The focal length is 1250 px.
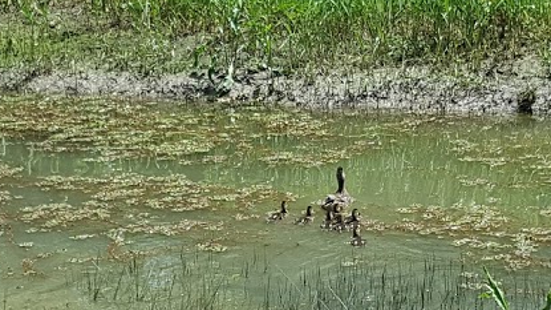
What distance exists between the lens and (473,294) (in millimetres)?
4909

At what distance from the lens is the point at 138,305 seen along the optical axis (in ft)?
16.5

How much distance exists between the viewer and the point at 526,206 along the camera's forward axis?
6211 millimetres

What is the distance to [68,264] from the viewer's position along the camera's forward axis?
5572mm

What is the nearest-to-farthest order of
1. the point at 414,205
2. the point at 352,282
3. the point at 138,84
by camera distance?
the point at 352,282 → the point at 414,205 → the point at 138,84

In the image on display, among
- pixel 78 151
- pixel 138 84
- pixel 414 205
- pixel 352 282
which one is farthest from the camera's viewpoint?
pixel 138 84

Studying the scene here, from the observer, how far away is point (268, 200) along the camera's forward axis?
6.52m

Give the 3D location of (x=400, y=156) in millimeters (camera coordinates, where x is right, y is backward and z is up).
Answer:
(737, -7371, -8)

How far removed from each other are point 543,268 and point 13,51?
592 cm

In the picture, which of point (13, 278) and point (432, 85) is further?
point (432, 85)

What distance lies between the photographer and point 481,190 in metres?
6.56

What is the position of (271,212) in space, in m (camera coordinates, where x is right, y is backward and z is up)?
(-0.02, -6.27, -0.29)

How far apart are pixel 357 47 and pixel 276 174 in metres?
2.15

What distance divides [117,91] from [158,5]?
107 cm

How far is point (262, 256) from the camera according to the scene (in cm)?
559

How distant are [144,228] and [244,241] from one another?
573mm

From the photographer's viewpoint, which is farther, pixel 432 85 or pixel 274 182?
pixel 432 85

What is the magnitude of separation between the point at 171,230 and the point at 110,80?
11.7 feet

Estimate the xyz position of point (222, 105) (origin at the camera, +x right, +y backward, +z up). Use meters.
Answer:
(-0.37, -8.82, 0.34)

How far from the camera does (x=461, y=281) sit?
5091mm

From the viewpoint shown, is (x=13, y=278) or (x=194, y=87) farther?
(x=194, y=87)

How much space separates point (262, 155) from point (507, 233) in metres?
2.10

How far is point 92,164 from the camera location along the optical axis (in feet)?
24.3
